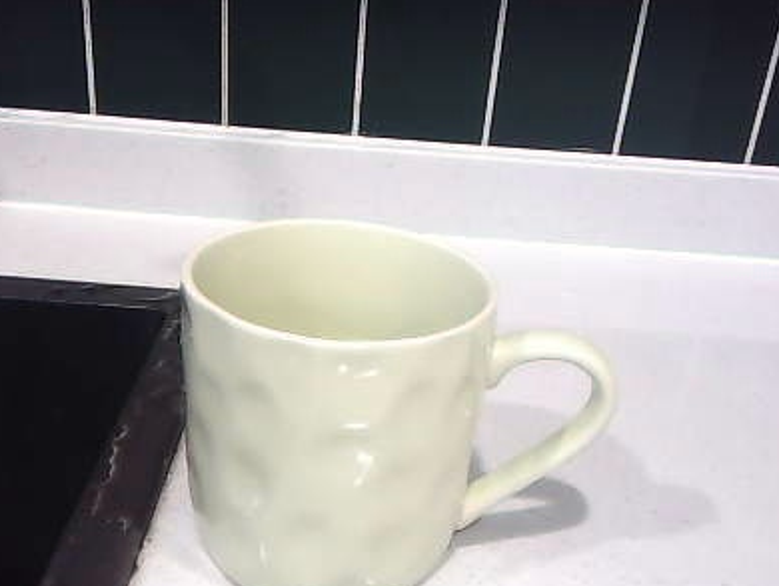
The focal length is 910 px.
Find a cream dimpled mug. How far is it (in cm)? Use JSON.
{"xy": [338, 415], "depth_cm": 23.7}
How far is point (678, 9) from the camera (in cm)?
50.6
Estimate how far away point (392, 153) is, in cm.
53.1
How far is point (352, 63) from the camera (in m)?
0.522
